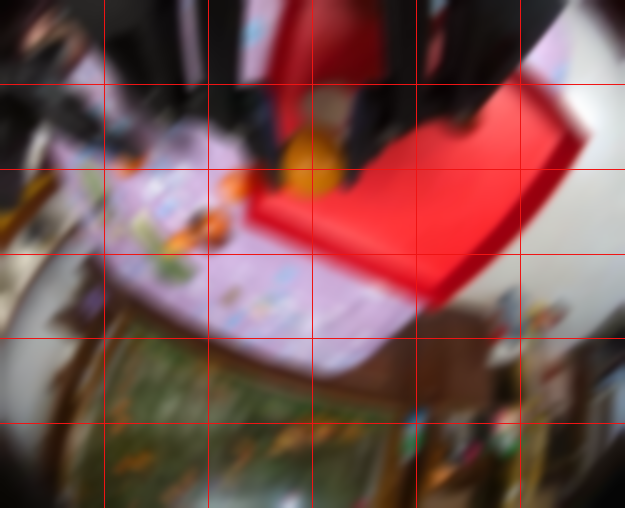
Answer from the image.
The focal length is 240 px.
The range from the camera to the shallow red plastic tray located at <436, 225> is 204 mm.
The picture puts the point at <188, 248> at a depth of 315 mm.
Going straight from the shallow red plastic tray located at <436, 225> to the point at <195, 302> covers 544 mm.
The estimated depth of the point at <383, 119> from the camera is 70 mm.
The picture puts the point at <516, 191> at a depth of 148 mm.
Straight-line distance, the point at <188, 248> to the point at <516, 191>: 395 mm.
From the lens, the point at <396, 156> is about 176 mm away.
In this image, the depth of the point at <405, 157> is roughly 174 mm.
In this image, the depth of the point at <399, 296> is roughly 300 mm.
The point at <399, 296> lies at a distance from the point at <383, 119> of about 270 mm.
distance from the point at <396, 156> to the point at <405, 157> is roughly 7 mm
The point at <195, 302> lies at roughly 527 mm from the camera.
